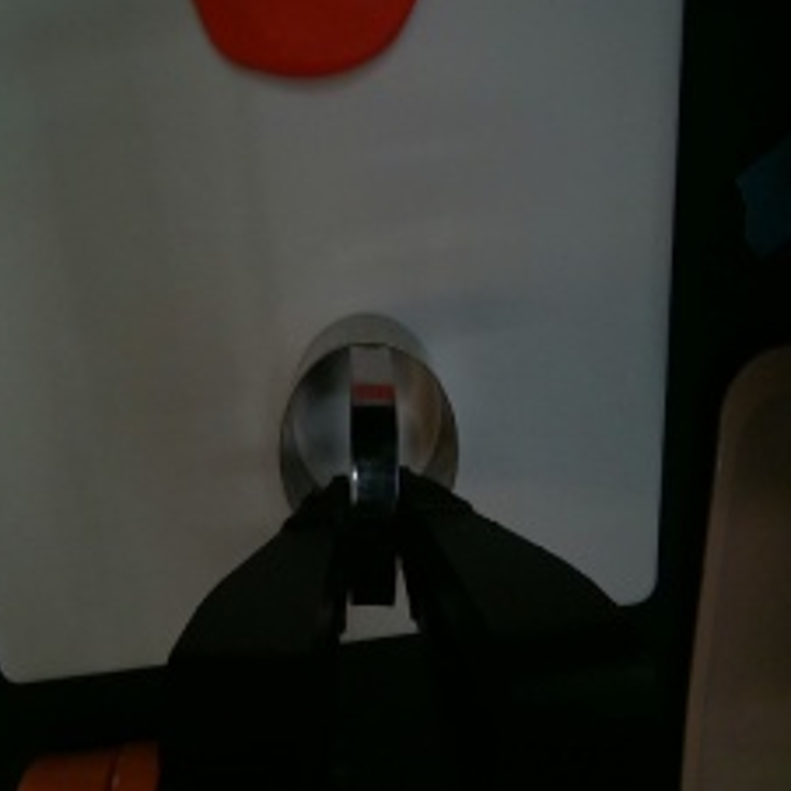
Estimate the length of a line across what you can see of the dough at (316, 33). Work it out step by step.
True span ≈ 6.3 cm
Endpoints: (208, 33), (397, 33)
Apparent span = 397 - 208 = 189 px
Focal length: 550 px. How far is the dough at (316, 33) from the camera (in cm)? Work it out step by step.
Depth = focal length * true span / apparent span = 550 * 6.3 / 189 = 18.3 cm
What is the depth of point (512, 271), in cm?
20.1
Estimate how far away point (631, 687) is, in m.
0.070
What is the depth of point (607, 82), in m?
0.187
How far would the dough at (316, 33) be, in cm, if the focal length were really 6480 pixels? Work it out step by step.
Depth = focal length * true span / apparent span = 6480 * 6.3 / 189 = 216.0 cm
